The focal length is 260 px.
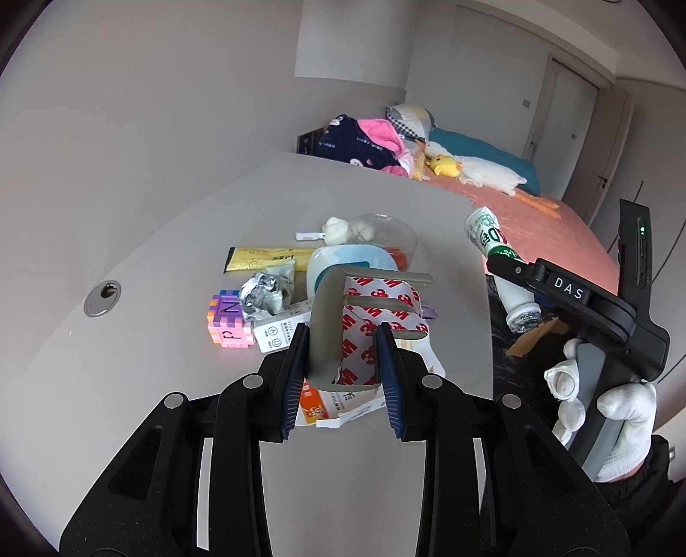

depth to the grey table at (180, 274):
29 cm
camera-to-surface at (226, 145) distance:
43 cm
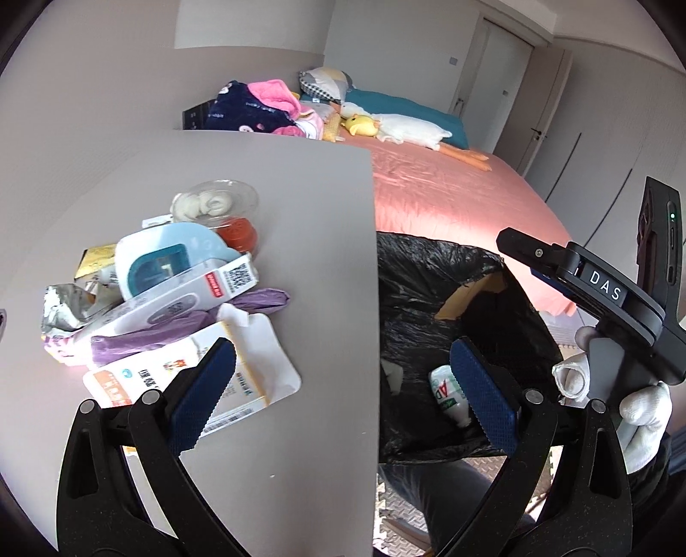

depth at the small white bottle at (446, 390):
45 cm
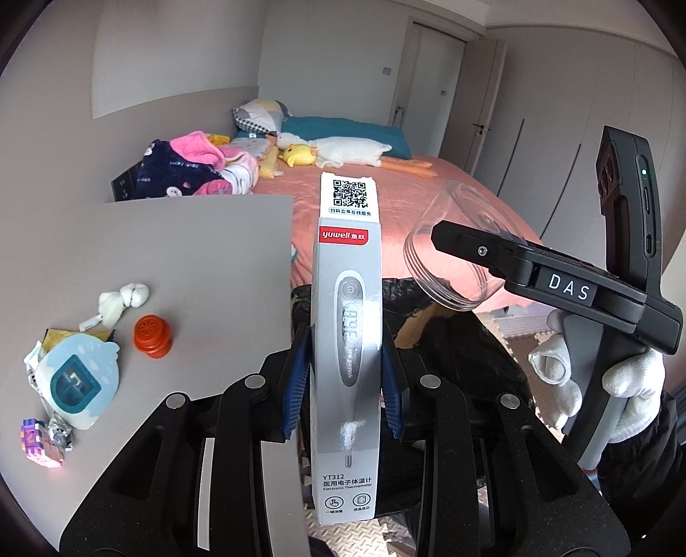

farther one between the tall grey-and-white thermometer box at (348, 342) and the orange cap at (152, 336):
the orange cap
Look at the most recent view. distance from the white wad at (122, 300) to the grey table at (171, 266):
10 cm
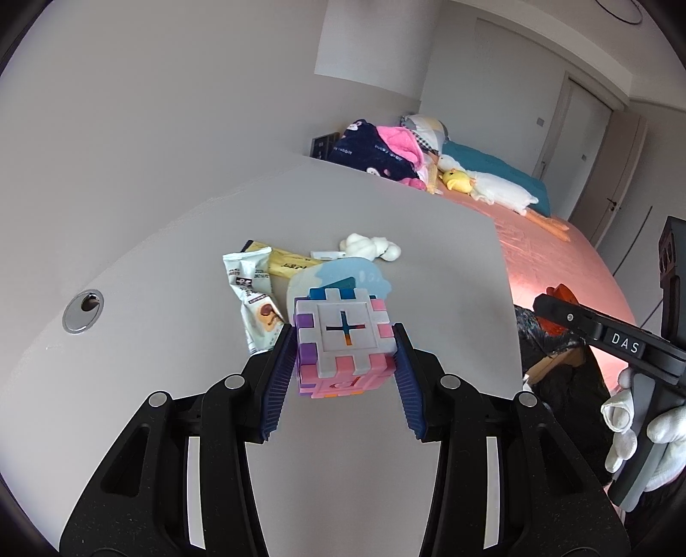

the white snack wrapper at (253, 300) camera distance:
22 cm
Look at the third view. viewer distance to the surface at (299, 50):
206 cm
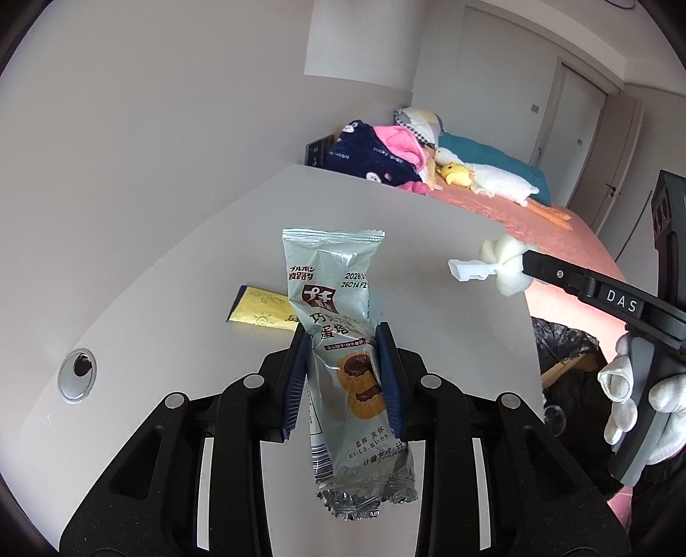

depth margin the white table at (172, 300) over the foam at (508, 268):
8 cm
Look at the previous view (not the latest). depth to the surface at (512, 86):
192 cm
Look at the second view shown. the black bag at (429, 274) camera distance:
52 cm
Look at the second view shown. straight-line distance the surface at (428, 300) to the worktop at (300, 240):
40 cm
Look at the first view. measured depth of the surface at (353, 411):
19 cm
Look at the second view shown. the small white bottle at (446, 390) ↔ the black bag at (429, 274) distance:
24 cm
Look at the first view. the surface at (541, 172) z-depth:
317 cm
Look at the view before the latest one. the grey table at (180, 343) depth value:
20 cm
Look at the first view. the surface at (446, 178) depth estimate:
153 cm
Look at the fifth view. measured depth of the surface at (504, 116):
218 cm
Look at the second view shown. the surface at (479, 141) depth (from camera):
359 cm
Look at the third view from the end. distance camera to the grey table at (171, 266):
32 cm
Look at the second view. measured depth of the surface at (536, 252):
13 cm
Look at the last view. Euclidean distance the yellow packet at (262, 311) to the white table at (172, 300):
11 cm
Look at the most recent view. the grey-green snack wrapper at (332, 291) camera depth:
12 cm
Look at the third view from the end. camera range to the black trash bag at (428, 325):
59 cm
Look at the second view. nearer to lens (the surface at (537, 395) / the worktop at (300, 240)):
the surface at (537, 395)
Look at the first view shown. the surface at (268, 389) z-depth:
7 cm
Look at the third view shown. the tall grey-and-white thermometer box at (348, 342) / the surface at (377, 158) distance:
178 cm
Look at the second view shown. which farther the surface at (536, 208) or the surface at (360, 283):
the surface at (536, 208)
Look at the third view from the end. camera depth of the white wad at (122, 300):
24 cm
